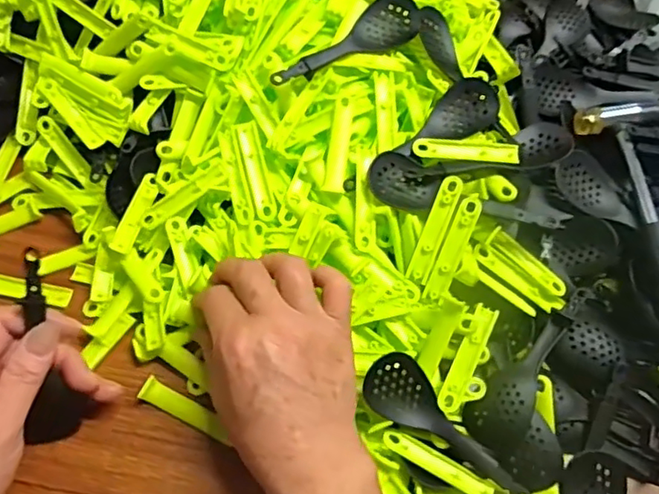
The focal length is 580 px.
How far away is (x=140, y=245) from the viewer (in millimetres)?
433

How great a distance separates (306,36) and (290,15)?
0.065 ft

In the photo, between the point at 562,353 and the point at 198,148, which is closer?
the point at 562,353

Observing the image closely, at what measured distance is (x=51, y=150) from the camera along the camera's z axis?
1.516 feet

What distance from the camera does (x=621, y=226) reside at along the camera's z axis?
1.395 ft

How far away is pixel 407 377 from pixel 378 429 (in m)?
0.038

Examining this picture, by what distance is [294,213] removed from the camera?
0.407 metres

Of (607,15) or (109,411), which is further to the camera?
(607,15)

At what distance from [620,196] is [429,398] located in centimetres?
20.8

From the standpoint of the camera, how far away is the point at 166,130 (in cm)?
45.4

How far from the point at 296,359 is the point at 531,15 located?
35.8 cm

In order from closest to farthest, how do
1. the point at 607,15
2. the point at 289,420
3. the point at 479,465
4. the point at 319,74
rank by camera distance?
1. the point at 289,420
2. the point at 479,465
3. the point at 319,74
4. the point at 607,15

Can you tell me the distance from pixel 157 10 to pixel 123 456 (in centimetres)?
34.5

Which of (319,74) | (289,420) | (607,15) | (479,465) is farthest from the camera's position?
(607,15)

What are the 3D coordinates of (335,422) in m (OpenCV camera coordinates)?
(0.004, 0.102, 0.335)

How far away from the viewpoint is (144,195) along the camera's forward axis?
444 mm

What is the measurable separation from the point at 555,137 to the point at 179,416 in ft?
1.101

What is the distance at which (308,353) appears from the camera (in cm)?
33.9

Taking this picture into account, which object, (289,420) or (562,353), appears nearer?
(289,420)

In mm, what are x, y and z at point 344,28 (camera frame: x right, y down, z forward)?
(12, -167, 441)

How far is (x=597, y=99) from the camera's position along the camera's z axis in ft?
1.505

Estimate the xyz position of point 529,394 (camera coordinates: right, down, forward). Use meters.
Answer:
(0.130, 0.096, 0.375)

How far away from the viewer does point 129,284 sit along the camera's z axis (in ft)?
1.383
